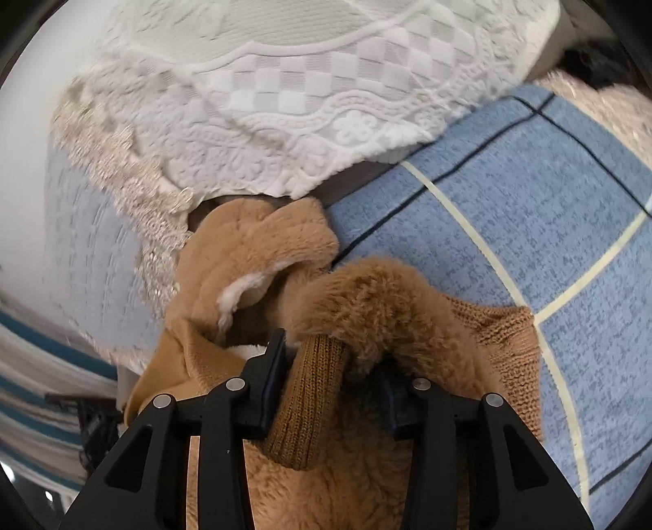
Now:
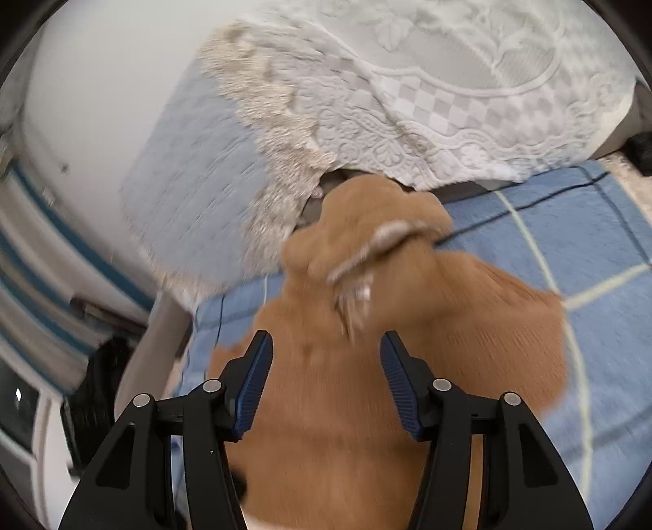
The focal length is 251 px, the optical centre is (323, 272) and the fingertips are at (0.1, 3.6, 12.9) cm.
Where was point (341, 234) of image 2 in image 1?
[193, 303]
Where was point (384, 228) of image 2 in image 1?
[229, 287]
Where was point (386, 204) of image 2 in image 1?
[230, 250]
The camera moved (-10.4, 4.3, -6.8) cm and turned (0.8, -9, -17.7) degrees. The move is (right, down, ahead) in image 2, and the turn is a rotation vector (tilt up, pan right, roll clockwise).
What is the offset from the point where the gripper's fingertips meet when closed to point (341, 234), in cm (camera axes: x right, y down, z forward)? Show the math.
Match in image 1: (193, 303)
Lens distortion: too large to triangulate
Depth ~ 27.4 cm
Right of the camera = (x - centre x) * depth / focal length = (341 - 323) * 27.4 / 251 = 2.0 cm
Down from the camera = (y - centre y) * depth / focal length = (234 - 272) * 27.4 / 251 = -4.1 cm
Offset = (right, down, depth) - fingertips = (2.0, -4.1, 27.4) - (0.1, 3.6, 12.9) = (1.9, -7.7, 14.5) cm
Would the fingertips close on that exact spot? no
